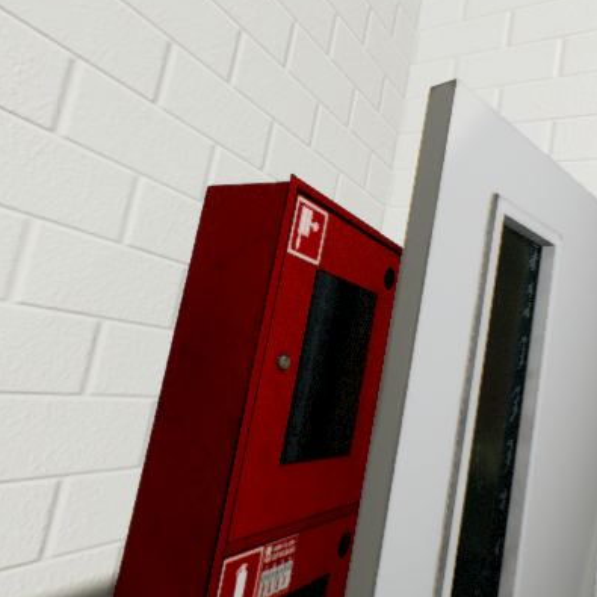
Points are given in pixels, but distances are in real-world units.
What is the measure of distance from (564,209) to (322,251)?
2.02ft

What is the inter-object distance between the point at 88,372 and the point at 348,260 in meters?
0.69

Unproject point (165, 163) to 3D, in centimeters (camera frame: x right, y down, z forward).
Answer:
(-32, -32, 113)

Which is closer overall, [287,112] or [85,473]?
[85,473]

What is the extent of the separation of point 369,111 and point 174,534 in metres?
1.59

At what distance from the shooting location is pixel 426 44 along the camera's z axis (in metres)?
2.10

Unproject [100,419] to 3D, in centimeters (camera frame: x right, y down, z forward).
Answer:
(-44, 26, 108)

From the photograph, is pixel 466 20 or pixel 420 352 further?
pixel 466 20

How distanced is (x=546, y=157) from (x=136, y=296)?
1.02 metres

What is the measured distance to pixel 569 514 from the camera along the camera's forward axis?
1303mm

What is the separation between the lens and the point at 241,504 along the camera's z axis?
105cm

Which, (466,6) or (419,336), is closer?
(419,336)

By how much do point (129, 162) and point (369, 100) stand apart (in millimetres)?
1155

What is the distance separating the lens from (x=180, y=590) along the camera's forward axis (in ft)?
3.45

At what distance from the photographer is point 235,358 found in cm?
108

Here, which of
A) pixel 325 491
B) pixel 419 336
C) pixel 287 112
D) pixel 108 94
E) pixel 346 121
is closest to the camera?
pixel 419 336

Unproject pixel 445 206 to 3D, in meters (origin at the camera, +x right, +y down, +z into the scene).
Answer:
(0.27, -0.17, 0.90)

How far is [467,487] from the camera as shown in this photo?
104 cm

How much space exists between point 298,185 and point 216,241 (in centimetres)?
25

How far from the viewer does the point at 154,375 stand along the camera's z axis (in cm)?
118

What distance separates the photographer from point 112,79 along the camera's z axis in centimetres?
99

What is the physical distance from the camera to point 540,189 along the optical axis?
113cm

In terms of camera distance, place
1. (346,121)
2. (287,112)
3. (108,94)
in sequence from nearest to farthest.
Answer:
(108,94) < (287,112) < (346,121)
